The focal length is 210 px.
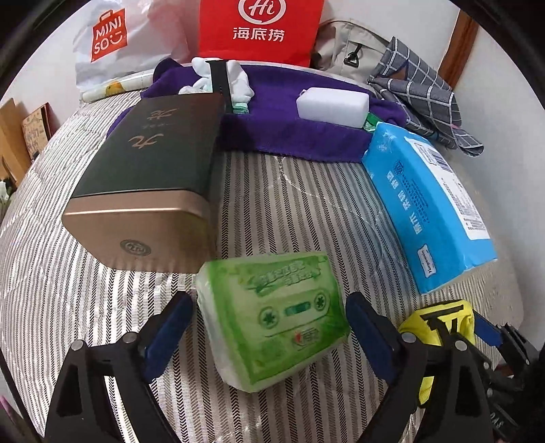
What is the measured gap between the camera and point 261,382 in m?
0.08

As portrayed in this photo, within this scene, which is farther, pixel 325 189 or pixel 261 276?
pixel 325 189

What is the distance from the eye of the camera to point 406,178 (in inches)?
5.59

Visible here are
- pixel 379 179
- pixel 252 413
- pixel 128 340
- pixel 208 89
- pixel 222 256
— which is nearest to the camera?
pixel 128 340

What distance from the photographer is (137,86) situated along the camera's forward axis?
250mm

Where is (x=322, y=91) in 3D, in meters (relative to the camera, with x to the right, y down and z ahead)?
(0.064, -0.176, 0.203)

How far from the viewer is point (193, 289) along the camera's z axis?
0.389 ft

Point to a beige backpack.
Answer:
(346,44)

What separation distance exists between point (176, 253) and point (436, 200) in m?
0.17

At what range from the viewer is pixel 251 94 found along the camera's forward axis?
0.761 ft

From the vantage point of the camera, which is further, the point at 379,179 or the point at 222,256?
the point at 379,179

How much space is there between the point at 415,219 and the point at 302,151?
0.388ft

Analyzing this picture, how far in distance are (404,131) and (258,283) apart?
0.20 m

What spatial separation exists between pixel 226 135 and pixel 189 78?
19.5 centimetres

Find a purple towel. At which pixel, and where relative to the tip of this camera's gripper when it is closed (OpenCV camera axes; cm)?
(299, 128), offset (2.8, -13.1, 3.8)

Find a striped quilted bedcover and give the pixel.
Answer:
(293,191)

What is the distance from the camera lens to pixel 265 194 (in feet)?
0.54

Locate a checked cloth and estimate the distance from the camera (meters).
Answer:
[419,92], 0.223 meters

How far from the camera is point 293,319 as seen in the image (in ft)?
0.30

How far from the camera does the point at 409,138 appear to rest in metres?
0.15

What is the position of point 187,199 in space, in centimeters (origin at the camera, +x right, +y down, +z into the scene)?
(-3.1, -1.4, 7.6)

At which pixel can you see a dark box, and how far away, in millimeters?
[153, 177], 77 millimeters

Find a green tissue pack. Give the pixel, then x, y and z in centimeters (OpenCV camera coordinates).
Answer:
(272, 317), at (0.2, 3.6, 8.9)
